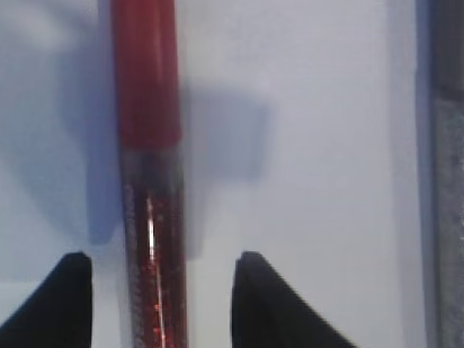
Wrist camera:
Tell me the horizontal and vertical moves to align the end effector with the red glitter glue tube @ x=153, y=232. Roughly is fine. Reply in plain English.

To face the red glitter glue tube @ x=153, y=232 head-on, the hand should translate 0 cm to the left and 1 cm up.

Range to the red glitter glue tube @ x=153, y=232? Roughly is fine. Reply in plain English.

The red glitter glue tube @ x=153, y=232 sits 12 cm from the camera.

